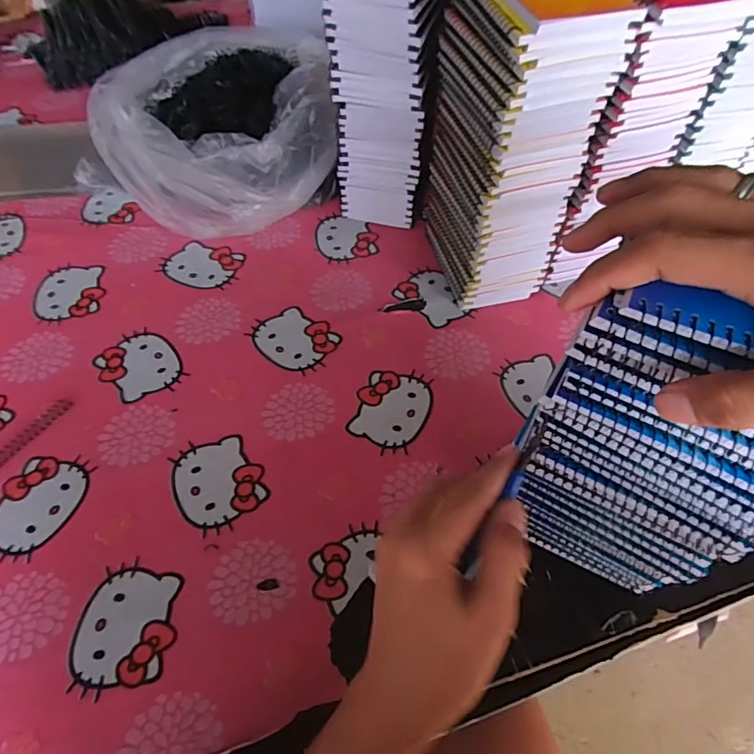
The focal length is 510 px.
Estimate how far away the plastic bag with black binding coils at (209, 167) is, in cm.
67.0
